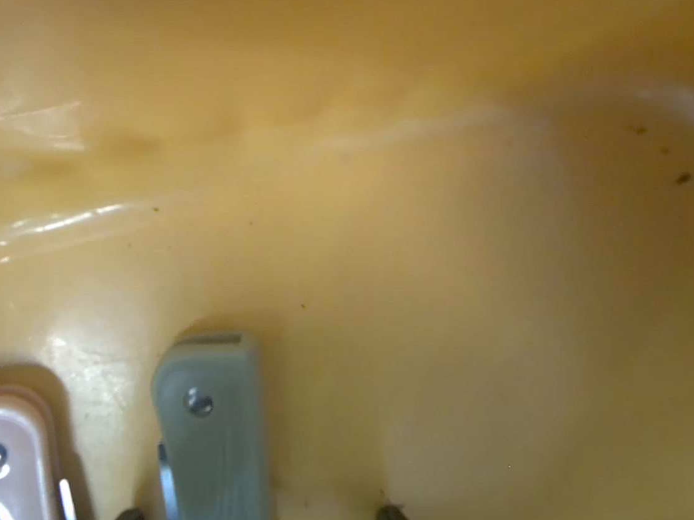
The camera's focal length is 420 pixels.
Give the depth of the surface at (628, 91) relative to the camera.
9.8 centimeters.

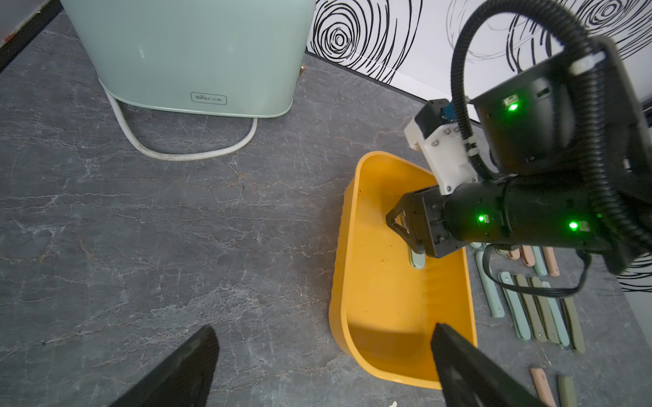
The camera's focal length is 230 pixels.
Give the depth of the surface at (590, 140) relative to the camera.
12.3 centimeters.

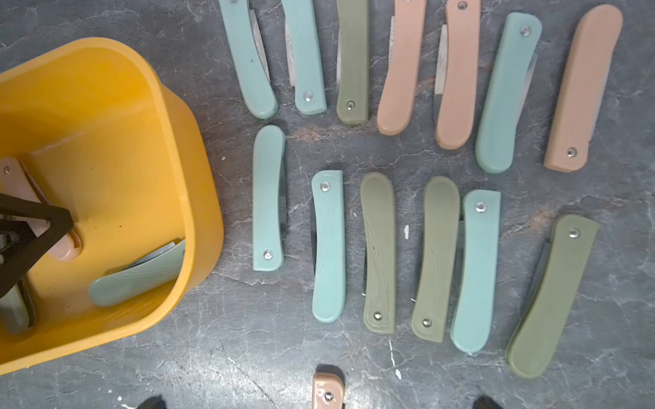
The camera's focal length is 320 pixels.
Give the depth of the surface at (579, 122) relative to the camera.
20.3 centimeters.

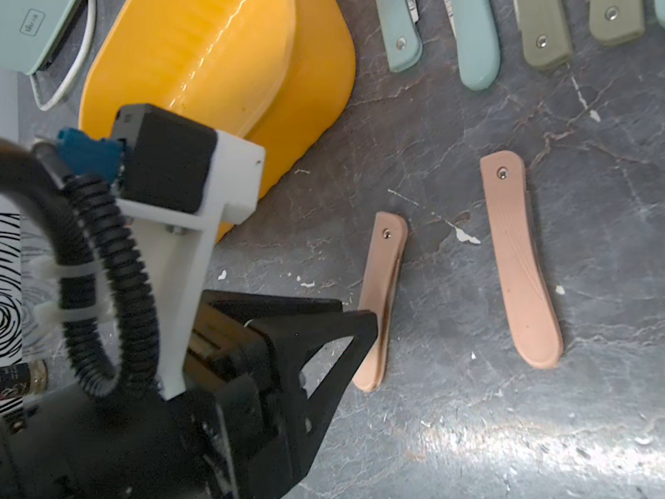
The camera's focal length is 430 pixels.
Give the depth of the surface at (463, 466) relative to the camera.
24.0 centimeters.

